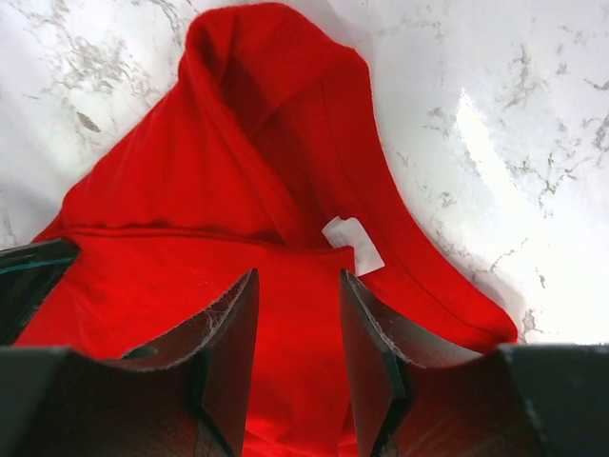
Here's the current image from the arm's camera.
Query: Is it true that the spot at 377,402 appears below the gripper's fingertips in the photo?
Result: yes
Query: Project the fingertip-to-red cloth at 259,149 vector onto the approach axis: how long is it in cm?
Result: 4.4 cm
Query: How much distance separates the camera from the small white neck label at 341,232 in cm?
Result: 15.6 cm
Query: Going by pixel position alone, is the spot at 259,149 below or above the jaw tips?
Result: above
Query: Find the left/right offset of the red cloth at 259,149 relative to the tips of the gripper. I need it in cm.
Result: left 1.6 cm
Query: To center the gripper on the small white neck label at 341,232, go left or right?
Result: right
